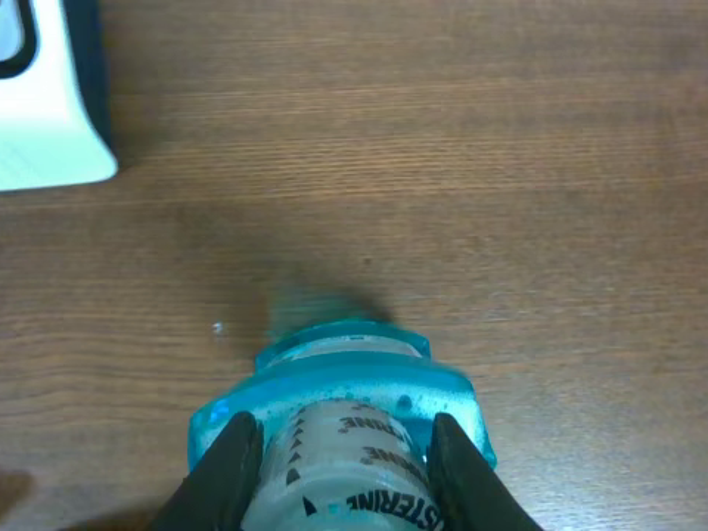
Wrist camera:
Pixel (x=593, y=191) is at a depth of 10 inches.
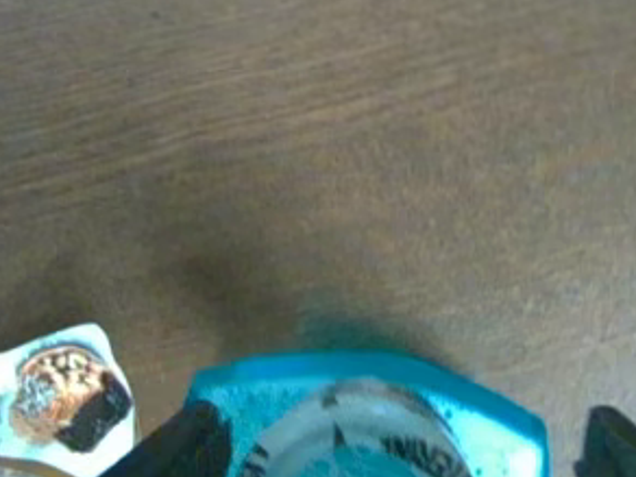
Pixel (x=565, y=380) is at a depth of 10 inches.
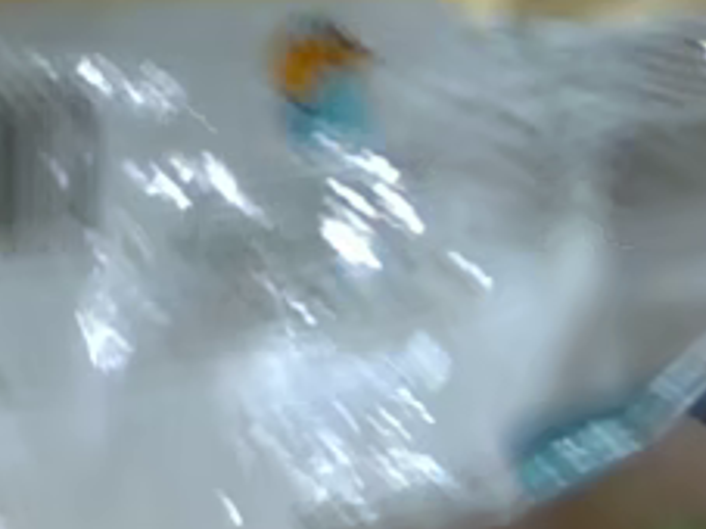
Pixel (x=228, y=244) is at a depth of 6 inches.
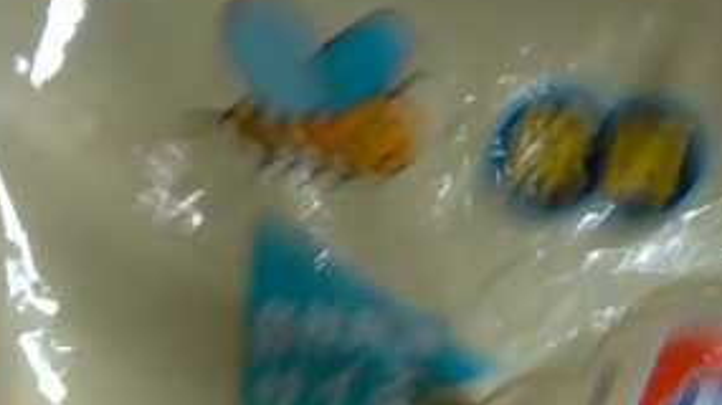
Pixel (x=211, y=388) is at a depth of 4 inches.
